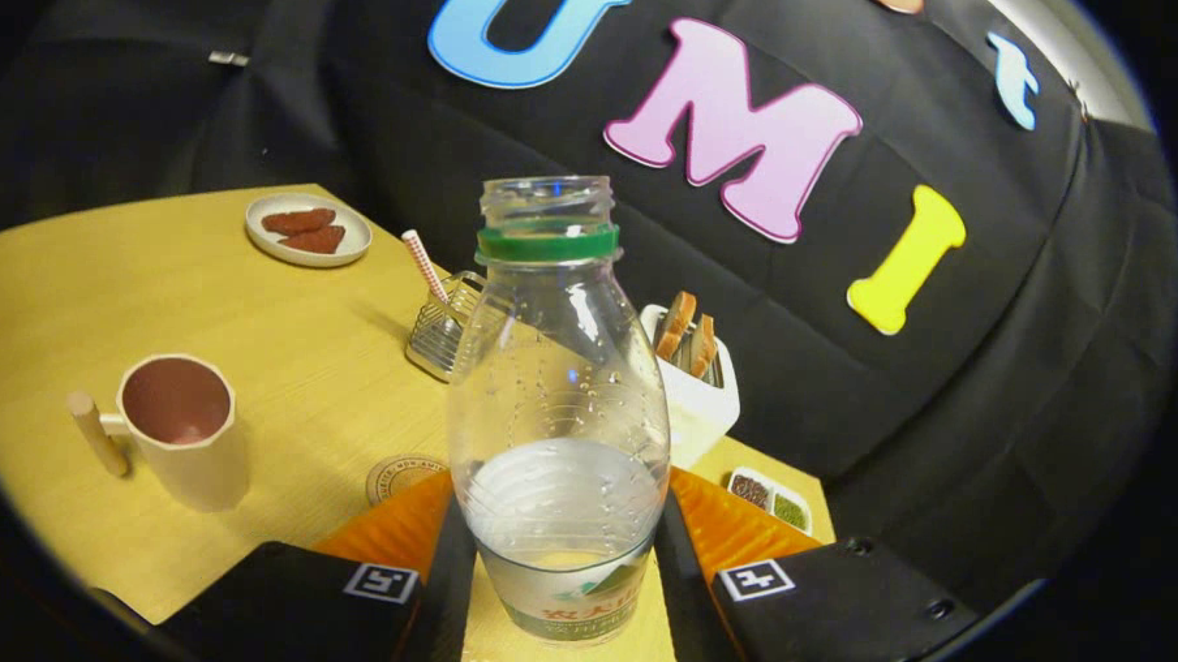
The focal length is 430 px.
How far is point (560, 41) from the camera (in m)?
0.56
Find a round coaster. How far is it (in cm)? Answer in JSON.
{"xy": [403, 469], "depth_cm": 30.2}
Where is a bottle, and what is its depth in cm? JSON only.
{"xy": [559, 430], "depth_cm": 9.0}
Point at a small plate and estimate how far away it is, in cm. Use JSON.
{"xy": [280, 202], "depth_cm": 59.9}
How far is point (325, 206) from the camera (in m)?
0.66
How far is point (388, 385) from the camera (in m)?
0.40
